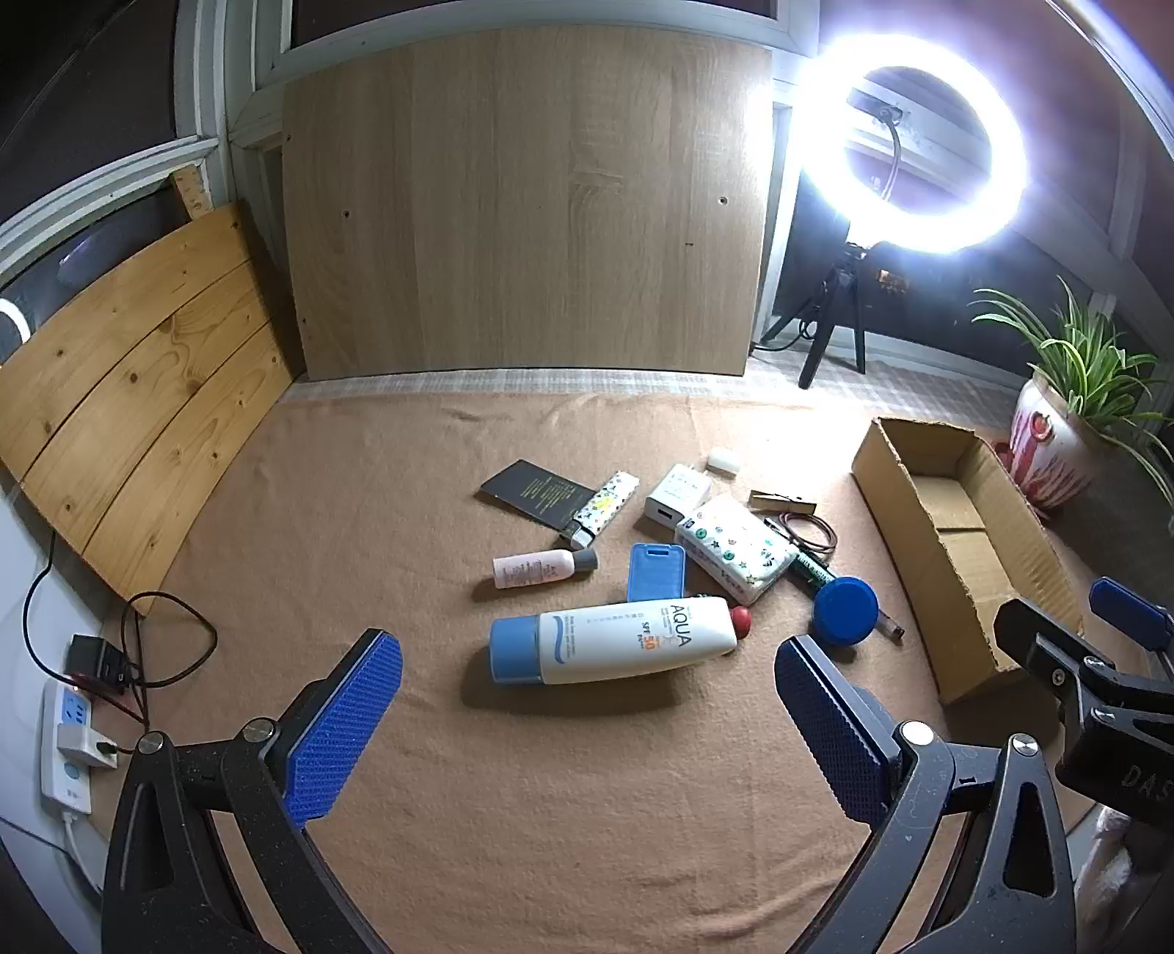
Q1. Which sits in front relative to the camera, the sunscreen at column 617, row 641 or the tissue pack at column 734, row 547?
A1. The sunscreen.

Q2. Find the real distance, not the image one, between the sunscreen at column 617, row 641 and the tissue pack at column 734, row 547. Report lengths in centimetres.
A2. 10.9 cm.

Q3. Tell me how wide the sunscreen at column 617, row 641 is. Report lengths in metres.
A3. 0.044 m.

